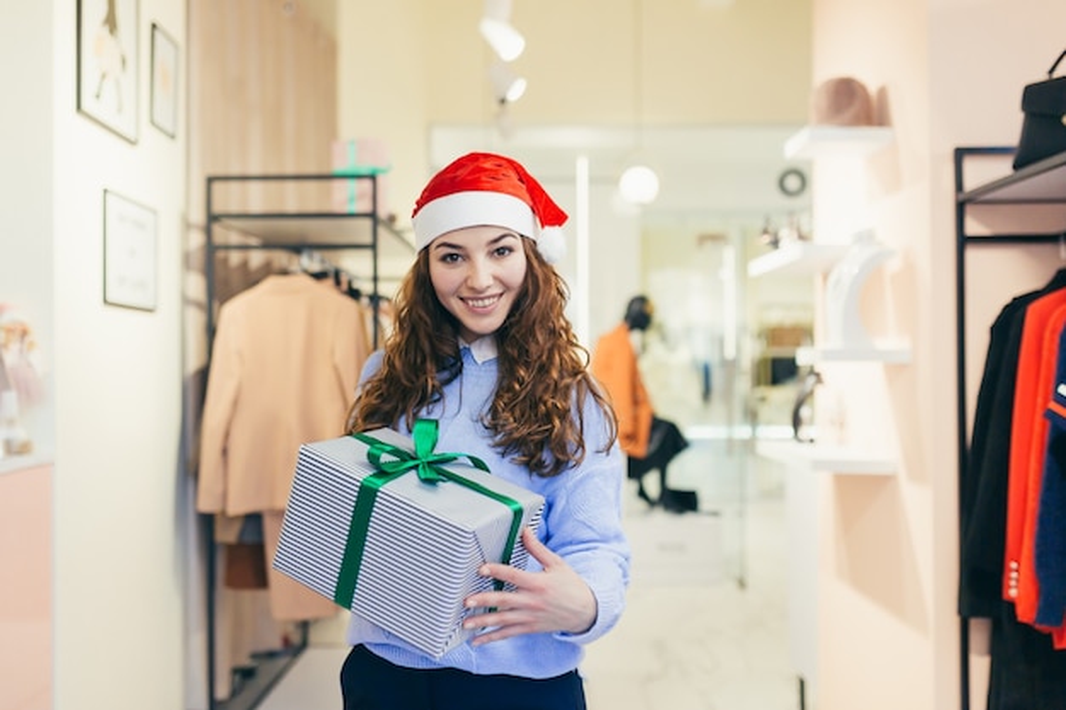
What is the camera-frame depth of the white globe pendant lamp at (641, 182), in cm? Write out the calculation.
Opposite edges: (618, 184), (660, 184)
Physical size across the view ≈ 21.4 cm
Size in the image = 660 − 618 = 42 px
Focal length ≈ 920 px
Distance = focal length × physical size ÷ size in the image = 920 × 21.4 ÷ 42 = 468.8 cm
